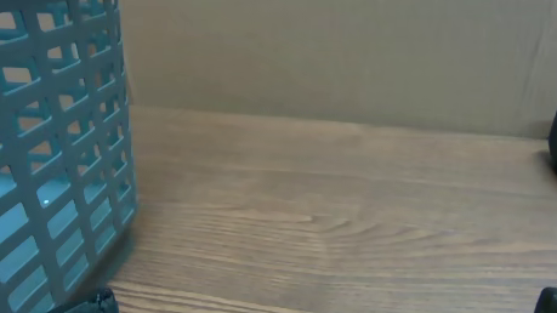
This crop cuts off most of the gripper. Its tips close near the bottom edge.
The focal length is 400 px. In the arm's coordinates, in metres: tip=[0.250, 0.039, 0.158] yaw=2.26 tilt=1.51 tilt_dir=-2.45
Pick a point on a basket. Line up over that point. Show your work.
Basket: at (33, 199)
Where the gripper would land: below the image
Gap right in the image ~ -0.155 m
Gap up in the image ~ 0.111 m
Image right, in the arm's axes = (cos(yaw), sin(yaw)) = (cos(2.26), sin(2.26)) = (-0.636, 0.772)
Image up, in the arm's axes = (-sin(yaw), cos(yaw)) = (-0.772, -0.636)
Move = gap right * image right + gap up * image up = -0.155 * (-0.636, 0.772) + 0.111 * (-0.772, -0.636) = (0.013, -0.190) m
Target = tip + move = (0.250, 0.039) + (0.013, -0.190) = (0.263, -0.151) m
Length of the move = sqrt(0.013**2 + (-0.190)**2) = 0.190 m
Lined up before moving (within 0.02 m)? 0.190 >= 0.02, so no
